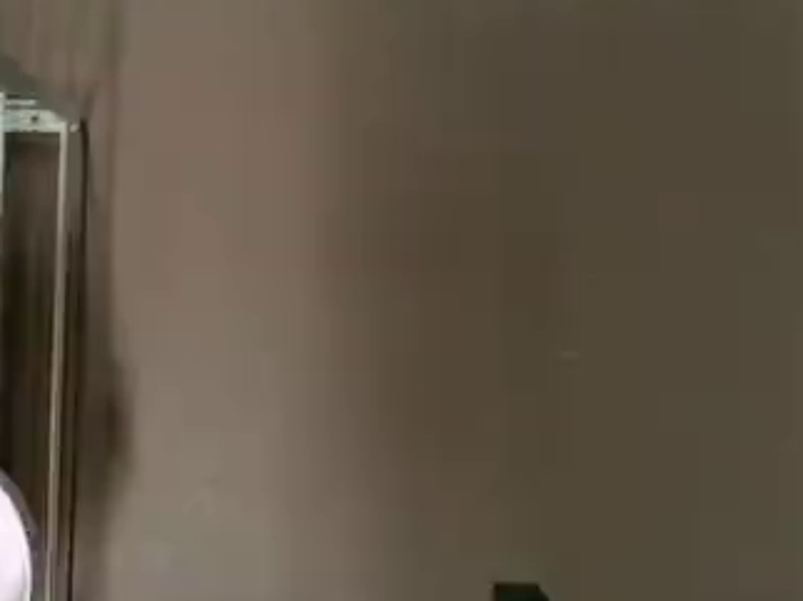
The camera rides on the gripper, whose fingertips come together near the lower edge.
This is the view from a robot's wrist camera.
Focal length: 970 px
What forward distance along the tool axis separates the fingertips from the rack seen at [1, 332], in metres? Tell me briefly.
0.39 m along the approach axis.
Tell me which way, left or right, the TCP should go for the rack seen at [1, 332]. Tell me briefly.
Left, judging by the image.
